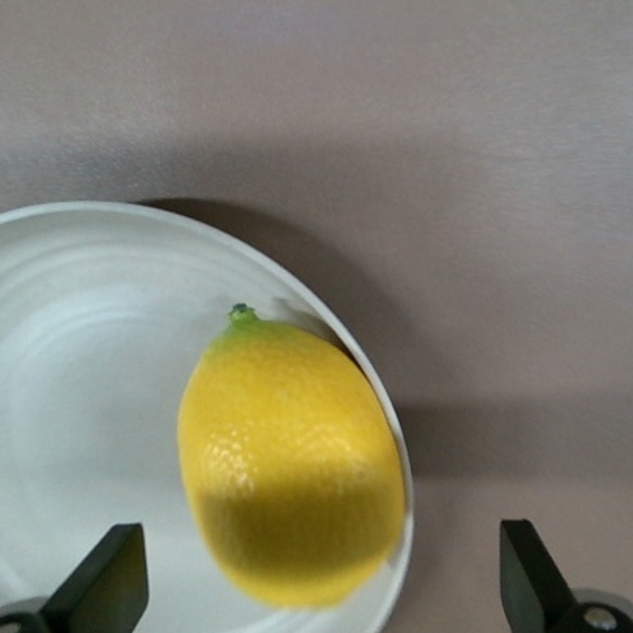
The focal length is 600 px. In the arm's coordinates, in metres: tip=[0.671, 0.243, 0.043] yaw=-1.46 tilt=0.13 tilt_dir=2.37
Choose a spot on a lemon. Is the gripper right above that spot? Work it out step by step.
Lemon: pixel (291, 464)
Where the gripper would land: (325, 529)
Gap right in the image ≈ -0.008 m
Gap up in the image ≈ 0.020 m
Image right, in the arm's axes = (cos(yaw), sin(yaw)) = (cos(-1.46), sin(-1.46)) = (0.111, -0.994)
Image up, in the arm's axes = (-sin(yaw), cos(yaw)) = (0.994, 0.111)
Move = gap right × image right + gap up × image up = -0.008 × (0.111, -0.994) + 0.020 × (0.994, 0.111) = (0.019, 0.010) m
New position = tip + move = (0.671, 0.243) + (0.019, 0.010) = (0.690, 0.253) m
Distance to move = √(0.019² + 0.010²) = 0.021 m
Lined up (within 0.02 m)? 0.021 ≥ 0.02, so no
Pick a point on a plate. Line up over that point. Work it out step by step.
Plate: pixel (20, 402)
Where the gripper would land: (325, 529)
Gap right in the image ≈ -0.120 m
Gap up in the image ≈ 0.016 m
Image right, in the arm's axes = (cos(yaw), sin(yaw)) = (cos(-1.46), sin(-1.46)) = (0.111, -0.994)
Image up, in the arm's axes = (-sin(yaw), cos(yaw)) = (0.994, 0.111)
Move = gap right × image right + gap up × image up = -0.120 × (0.111, -0.994) + 0.016 × (0.994, 0.111) = (0.003, 0.121) m
New position = tip + move = (0.671, 0.243) + (0.003, 0.121) = (0.674, 0.364) m
Distance to move = √(0.003² + 0.121²) = 0.121 m
Lined up before the move (within 0.02 m)? 0.121 ≥ 0.02, so no
